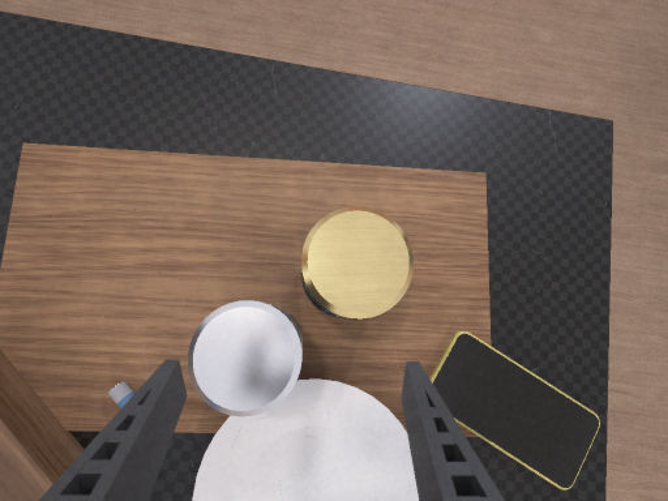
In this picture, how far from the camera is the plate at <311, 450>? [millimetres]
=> I'd say 328 mm.
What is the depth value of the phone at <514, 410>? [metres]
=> Around 0.342 m.
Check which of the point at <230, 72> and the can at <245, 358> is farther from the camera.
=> It's the point at <230, 72>.
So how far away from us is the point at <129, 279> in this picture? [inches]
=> Close to 13.5 in.
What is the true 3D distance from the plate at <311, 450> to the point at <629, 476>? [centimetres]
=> Looks like 130.5 cm.
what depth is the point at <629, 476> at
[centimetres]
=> It's about 114.4 cm away.
